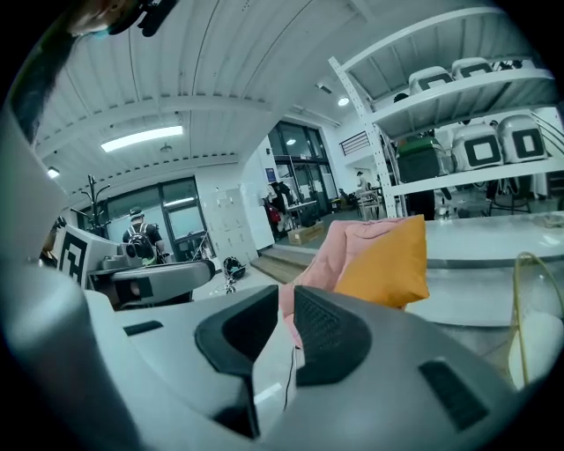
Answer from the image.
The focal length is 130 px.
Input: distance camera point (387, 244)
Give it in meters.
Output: 0.492 m
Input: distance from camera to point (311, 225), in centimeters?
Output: 281.9 cm
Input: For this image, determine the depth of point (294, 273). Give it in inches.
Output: 72.7 in
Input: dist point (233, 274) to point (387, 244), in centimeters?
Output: 250.9 cm
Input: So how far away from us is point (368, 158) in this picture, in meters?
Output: 5.093 m
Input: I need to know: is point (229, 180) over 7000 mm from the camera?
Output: no
